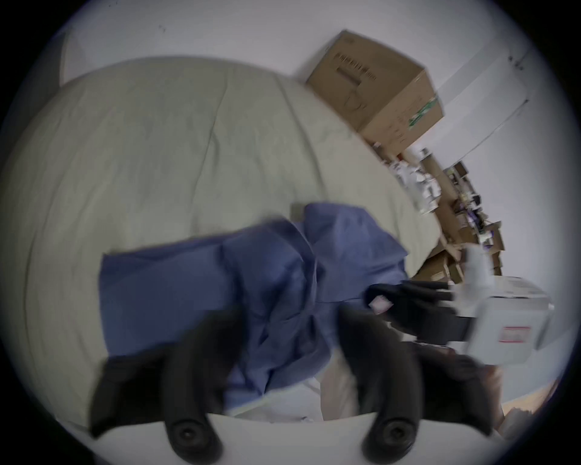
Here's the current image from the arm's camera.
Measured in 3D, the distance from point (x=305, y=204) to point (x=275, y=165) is 8 centimetres.
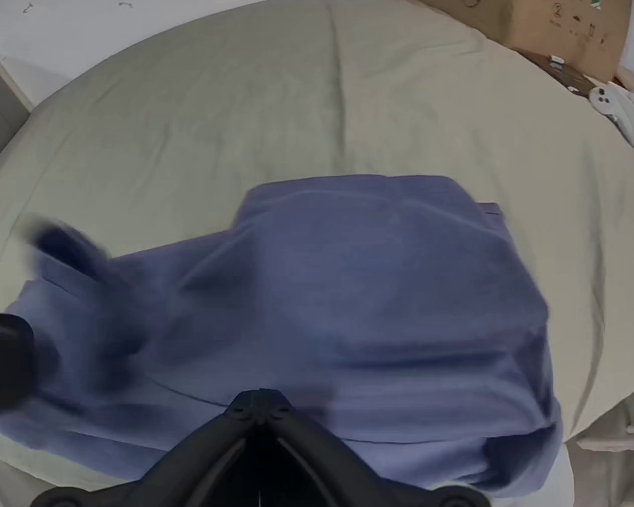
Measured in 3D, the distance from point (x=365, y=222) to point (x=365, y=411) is 10 centimetres.
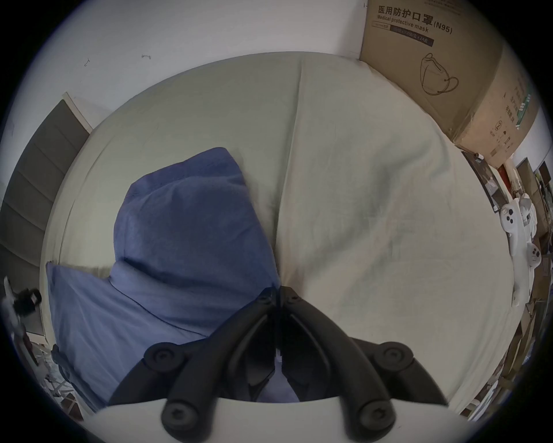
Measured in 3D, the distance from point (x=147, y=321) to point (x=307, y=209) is 19 centimetres.
